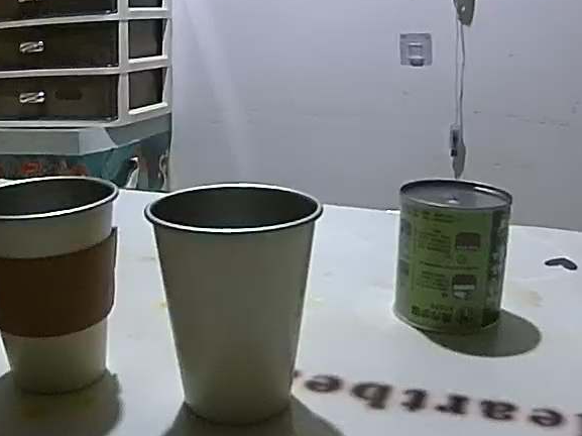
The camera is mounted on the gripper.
**What's the overall length of the white paper cup at pixel (233, 246)?**
11.9 centimeters.

**the white paper cup at pixel (233, 246) how wide**
6.4 centimeters.

**Q: distance between the green can at pixel (451, 223) and the white paper cup at pixel (233, 246)?**
17.2 centimeters.

